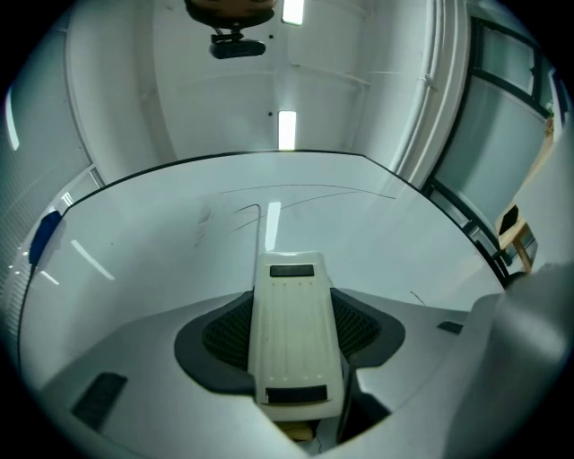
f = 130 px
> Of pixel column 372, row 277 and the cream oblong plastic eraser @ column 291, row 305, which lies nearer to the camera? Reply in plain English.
Between pixel column 372, row 277 and the cream oblong plastic eraser @ column 291, row 305, the lens is nearest to the cream oblong plastic eraser @ column 291, row 305.
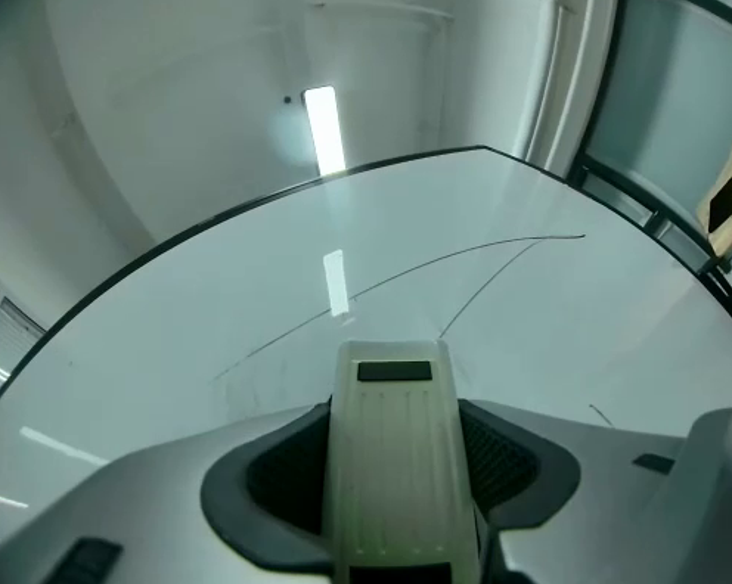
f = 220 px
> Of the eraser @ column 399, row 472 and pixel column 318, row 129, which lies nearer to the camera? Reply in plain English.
Between the eraser @ column 399, row 472 and pixel column 318, row 129, the lens is nearest to the eraser @ column 399, row 472.
